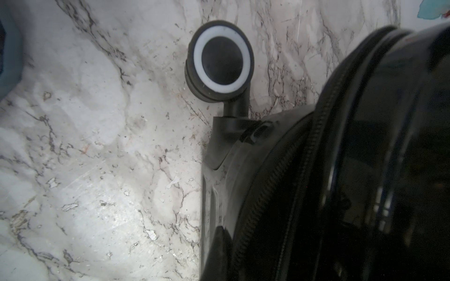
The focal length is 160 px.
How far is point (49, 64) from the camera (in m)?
0.12
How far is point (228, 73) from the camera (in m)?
0.12
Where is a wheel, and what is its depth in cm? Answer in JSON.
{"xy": [219, 66], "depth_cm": 12.2}
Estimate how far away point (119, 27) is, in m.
0.13
